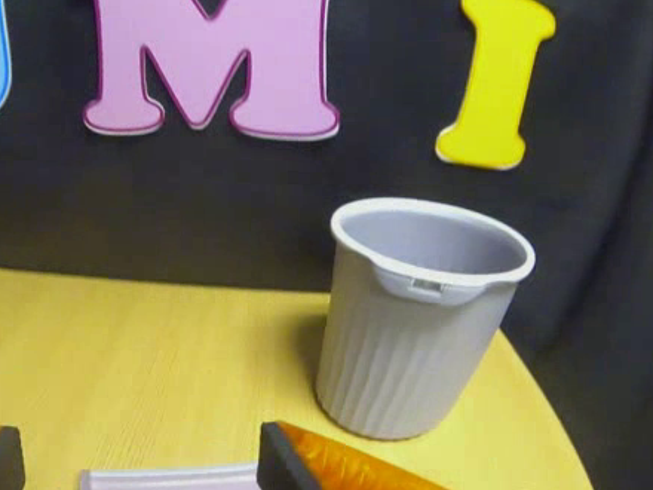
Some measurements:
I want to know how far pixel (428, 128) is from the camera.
549 millimetres
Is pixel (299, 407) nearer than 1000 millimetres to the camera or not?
yes
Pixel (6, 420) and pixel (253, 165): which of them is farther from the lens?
pixel (253, 165)
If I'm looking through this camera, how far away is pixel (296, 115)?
516 millimetres
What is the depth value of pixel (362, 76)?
505 millimetres
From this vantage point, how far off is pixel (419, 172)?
578 millimetres
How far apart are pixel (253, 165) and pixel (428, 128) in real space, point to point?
218 millimetres
